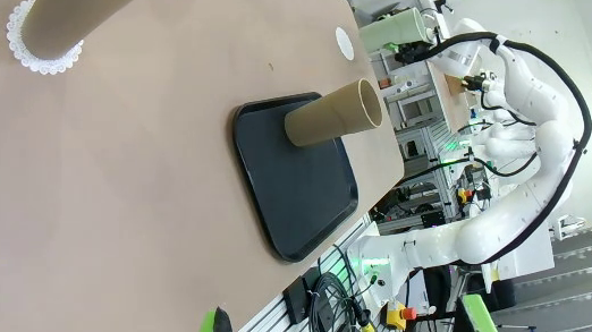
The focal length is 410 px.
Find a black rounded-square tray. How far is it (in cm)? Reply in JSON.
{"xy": [304, 193], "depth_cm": 73.4}
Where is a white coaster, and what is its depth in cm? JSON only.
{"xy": [44, 66], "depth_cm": 35.3}
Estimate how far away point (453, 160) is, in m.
2.448
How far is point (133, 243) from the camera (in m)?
0.419
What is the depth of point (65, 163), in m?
0.364
